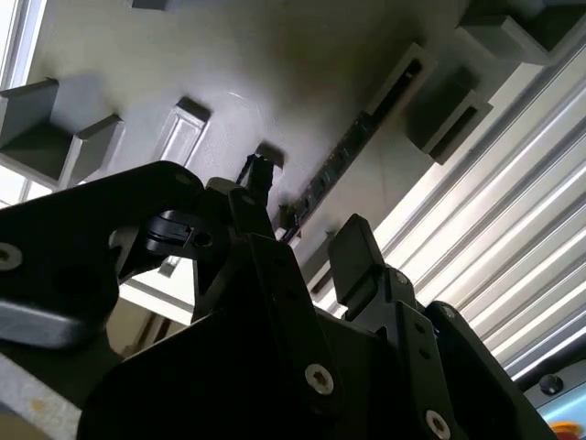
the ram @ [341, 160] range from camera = 18.9 cm
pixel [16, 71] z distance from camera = 18.7 cm
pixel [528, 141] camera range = 20.6 cm
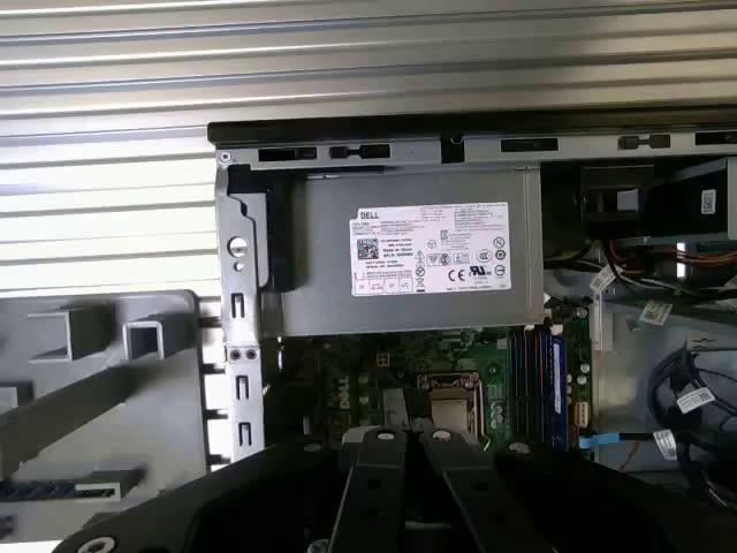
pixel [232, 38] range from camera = 36.4 cm
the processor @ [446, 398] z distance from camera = 36.7 cm
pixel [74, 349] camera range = 34.0 cm
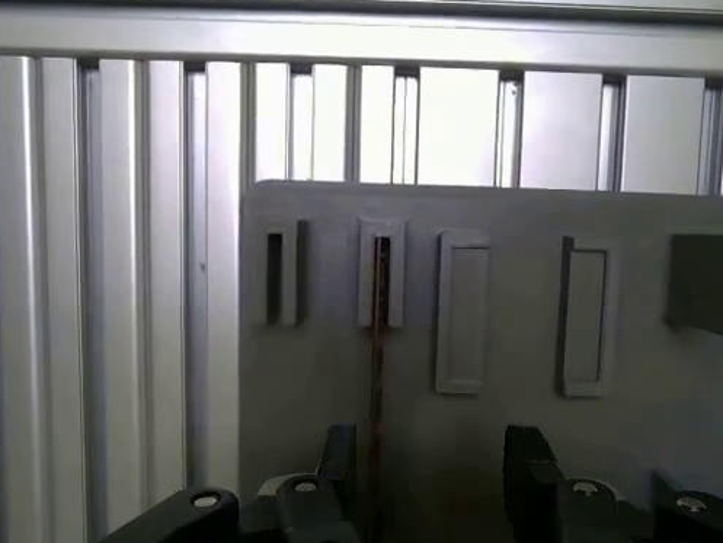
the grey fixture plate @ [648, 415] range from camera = 21.3 cm
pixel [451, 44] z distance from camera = 21.5 cm
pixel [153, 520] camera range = 9.6 cm
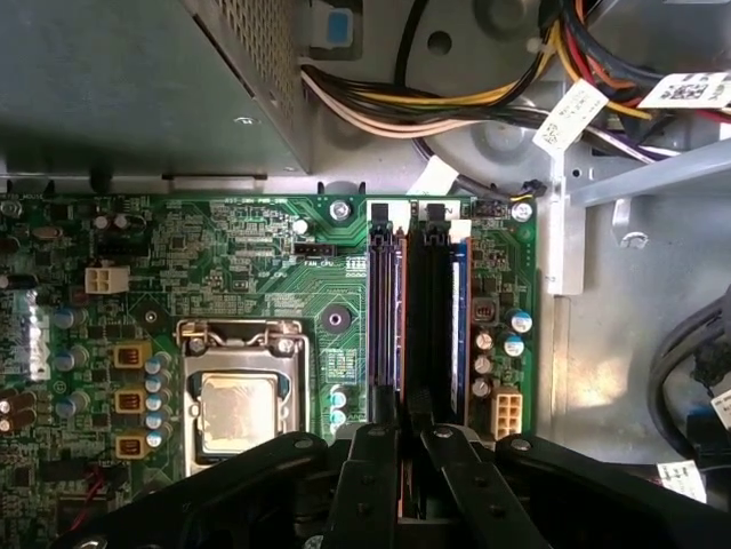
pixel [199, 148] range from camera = 14.2 cm
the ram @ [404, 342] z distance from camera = 15.8 cm
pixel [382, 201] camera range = 17.1 cm
